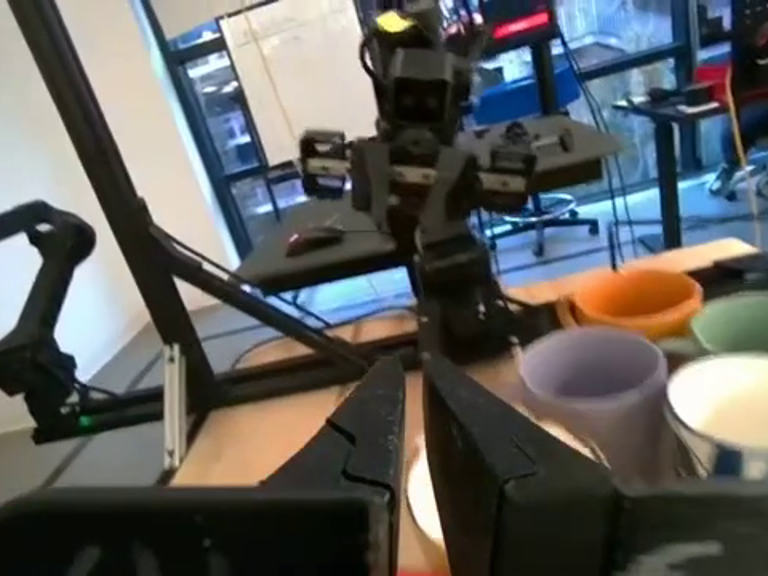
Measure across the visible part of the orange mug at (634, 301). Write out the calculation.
Actual size ≈ 9.0 cm
Opposite edges: (573, 294), (698, 310)
Size in the image = sqrt((698 - 573)^2 + (310 - 294)^2) = 126 px
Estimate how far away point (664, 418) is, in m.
0.276
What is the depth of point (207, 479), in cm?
57.0
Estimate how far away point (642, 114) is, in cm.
223.0
